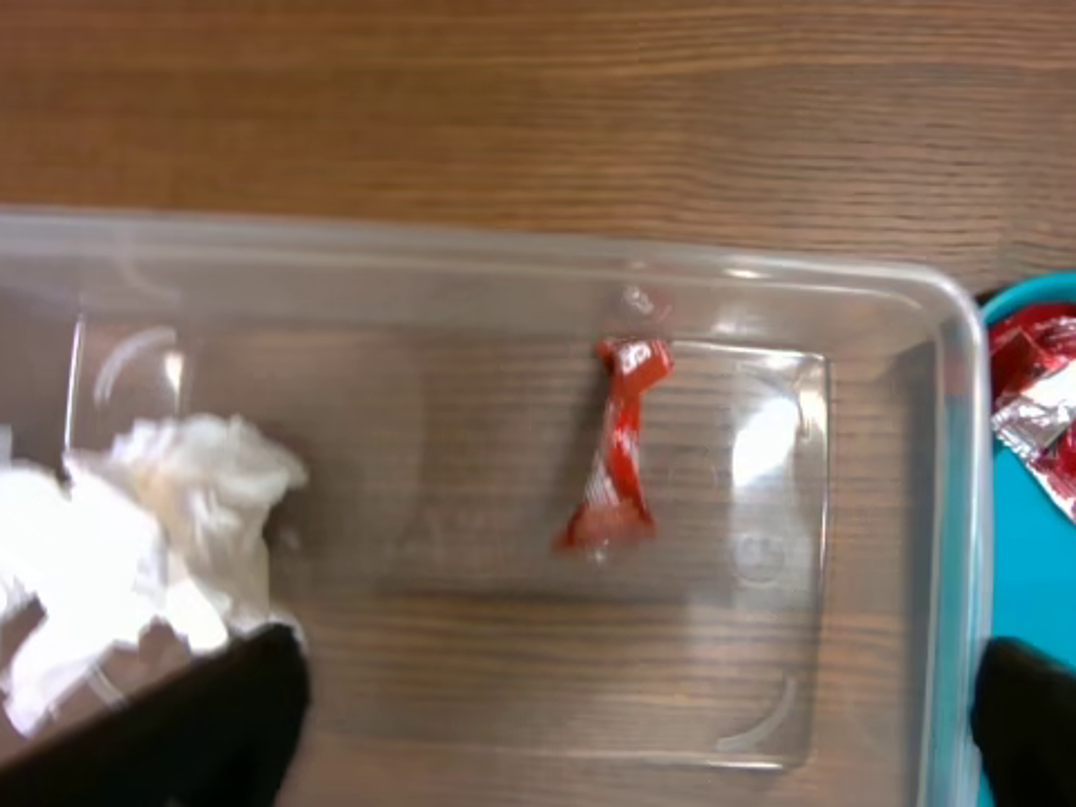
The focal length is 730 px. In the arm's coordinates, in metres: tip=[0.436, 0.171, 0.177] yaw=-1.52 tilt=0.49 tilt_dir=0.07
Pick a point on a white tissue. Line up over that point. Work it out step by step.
White tissue: at (133, 548)
Spot straight below the gripper: (643, 510)
Gap right in the image ≈ -0.157 m
Gap up in the image ≈ -0.008 m
Image right, in the arm's axes = (cos(yaw), sin(yaw)) = (cos(-1.52), sin(-1.52)) = (0.051, -0.999)
Image up, in the arm's axes = (-sin(yaw), cos(yaw)) = (0.999, 0.051)
Move = gap right × image right + gap up × image up = -0.157 × (0.051, -0.999) + (-0.008) × (0.999, 0.051) = (-0.016, 0.156) m
Goal = tip + move = (0.436, 0.171) + (-0.016, 0.156) = (0.420, 0.327) m
Distance to move = √((-0.016)² + 0.156²) = 0.157 m
Lined up before the move (within 0.02 m)? 0.157 ≥ 0.02, so no
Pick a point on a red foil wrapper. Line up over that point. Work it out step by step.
Red foil wrapper: at (610, 523)
Spot straight below the gripper: (643, 510)
Gap right in the image ≈ -0.012 m
Gap up in the image ≈ -0.005 m
Image right, in the arm's axes = (cos(yaw), sin(yaw)) = (cos(-1.52), sin(-1.52)) = (0.051, -0.999)
Image up, in the arm's axes = (-sin(yaw), cos(yaw)) = (0.999, 0.051)
Move = gap right × image right + gap up × image up = -0.012 × (0.051, -0.999) + (-0.005) × (0.999, 0.051) = (-0.006, 0.012) m
Goal = tip + move = (0.436, 0.171) + (-0.006, 0.012) = (0.430, 0.183) m
Distance to move = √((-0.006)² + 0.012²) = 0.013 m
Lined up before the move (within 0.02 m)? 0.013 < 0.02, so yes
